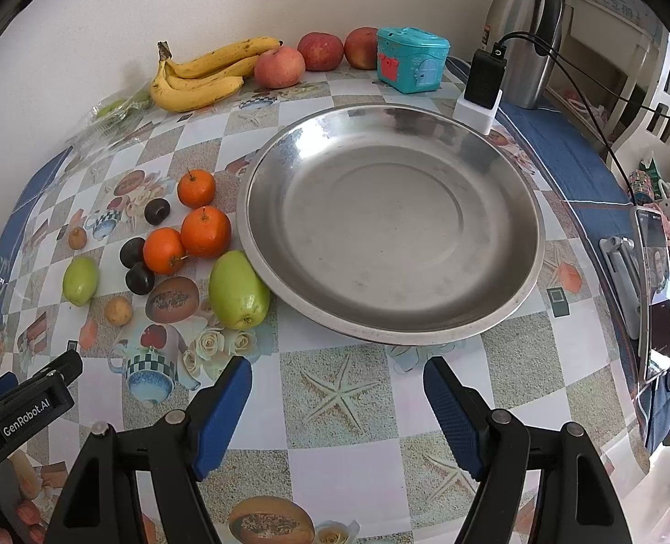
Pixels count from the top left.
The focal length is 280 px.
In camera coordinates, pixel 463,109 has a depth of 265 mm.
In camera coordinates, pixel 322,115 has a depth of 241 mm.
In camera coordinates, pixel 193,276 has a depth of 202 mm.
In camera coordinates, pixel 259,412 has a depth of 153 mm.
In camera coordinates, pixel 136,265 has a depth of 185 mm.
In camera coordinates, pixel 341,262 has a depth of 197 mm.
